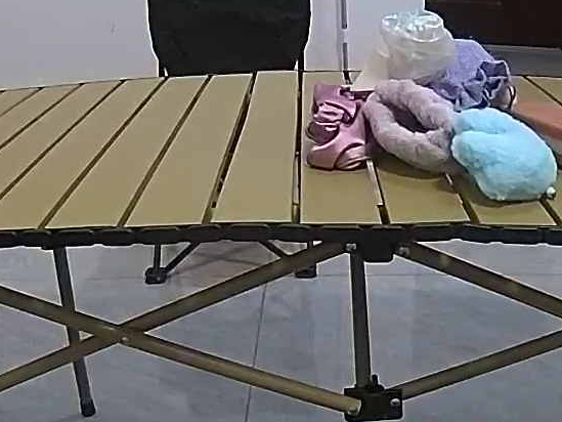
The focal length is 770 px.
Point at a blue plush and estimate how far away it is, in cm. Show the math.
Position in the image: (504, 153)
Endpoints: (457, 116), (544, 195)
Size in the image = √((544 − 457)² + (195 − 116)²) = 118 px
Physical size ≈ 8.6 cm
Distance from the camera = focal length × physical size / size in the image = 770 × 8.6 / 118 = 56.1 cm
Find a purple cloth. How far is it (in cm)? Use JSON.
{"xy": [478, 66], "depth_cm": 60.1}
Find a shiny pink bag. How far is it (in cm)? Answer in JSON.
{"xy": [335, 127], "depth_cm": 59.7}
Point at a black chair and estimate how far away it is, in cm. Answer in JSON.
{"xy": [227, 19], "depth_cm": 159.0}
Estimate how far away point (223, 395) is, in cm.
119.6
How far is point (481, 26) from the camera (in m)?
4.150
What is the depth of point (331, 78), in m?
0.929
